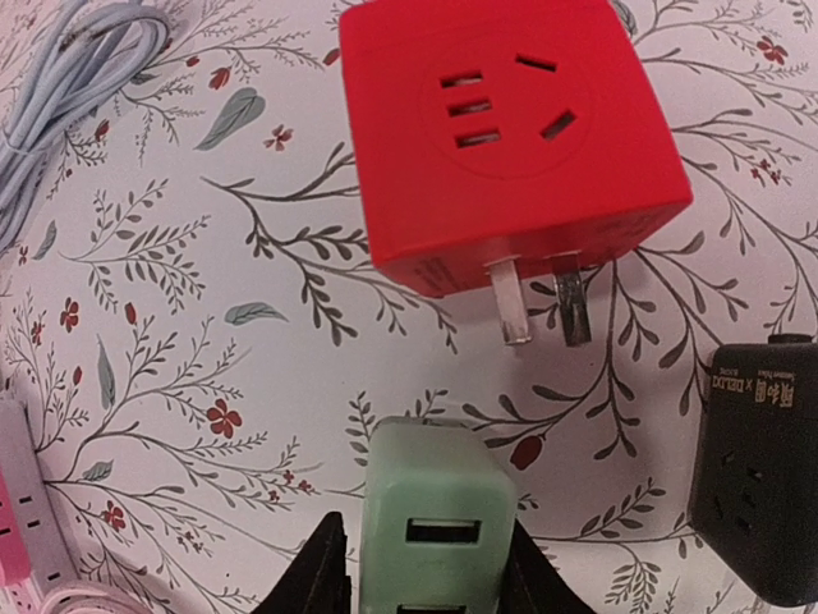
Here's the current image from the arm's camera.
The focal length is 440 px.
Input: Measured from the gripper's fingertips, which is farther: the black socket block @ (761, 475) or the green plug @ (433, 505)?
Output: the black socket block
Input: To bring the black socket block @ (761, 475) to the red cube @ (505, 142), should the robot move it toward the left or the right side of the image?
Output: left
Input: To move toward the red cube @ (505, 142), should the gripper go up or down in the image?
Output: up
